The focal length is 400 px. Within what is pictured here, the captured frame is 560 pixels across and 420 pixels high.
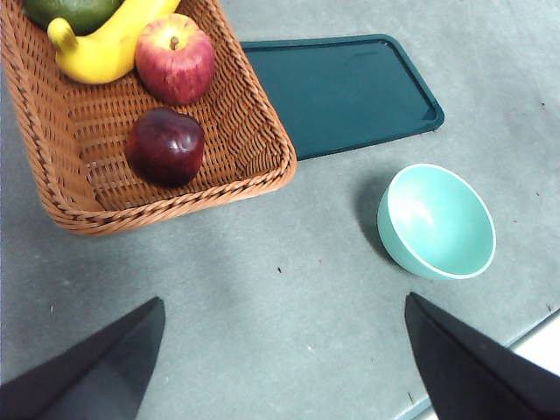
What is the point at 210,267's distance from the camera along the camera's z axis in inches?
13.53

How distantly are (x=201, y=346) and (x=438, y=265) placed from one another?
246 millimetres

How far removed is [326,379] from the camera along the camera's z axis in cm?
33.5

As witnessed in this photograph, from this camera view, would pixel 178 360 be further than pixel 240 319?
No

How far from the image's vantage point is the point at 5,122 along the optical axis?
0.339m

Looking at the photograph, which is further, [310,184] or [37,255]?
[310,184]

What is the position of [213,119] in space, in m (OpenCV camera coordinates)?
(-0.074, -0.092, 0.402)

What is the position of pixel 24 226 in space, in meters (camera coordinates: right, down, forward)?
(-0.202, 0.012, 0.309)

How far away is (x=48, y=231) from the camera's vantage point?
313 mm

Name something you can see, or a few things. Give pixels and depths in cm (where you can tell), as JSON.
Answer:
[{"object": "wicker basket", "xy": [255, 122], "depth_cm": 36.9}, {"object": "dark maroon plum", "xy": [164, 145], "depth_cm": 30.7}, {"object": "yellow banana", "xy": [109, 45], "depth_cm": 33.9}, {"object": "red apple", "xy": [176, 59], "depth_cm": 33.8}, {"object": "green fruit", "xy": [71, 13]}]

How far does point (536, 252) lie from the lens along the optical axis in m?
0.489

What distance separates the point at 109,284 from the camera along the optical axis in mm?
311

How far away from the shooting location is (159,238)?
34.0 cm

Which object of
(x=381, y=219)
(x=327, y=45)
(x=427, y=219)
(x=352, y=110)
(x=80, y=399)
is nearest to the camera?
(x=80, y=399)

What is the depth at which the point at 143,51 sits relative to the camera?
340 mm

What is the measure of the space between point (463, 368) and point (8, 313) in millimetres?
305

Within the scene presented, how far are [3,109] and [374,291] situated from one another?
1.221ft

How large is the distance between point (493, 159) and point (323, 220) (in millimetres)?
289
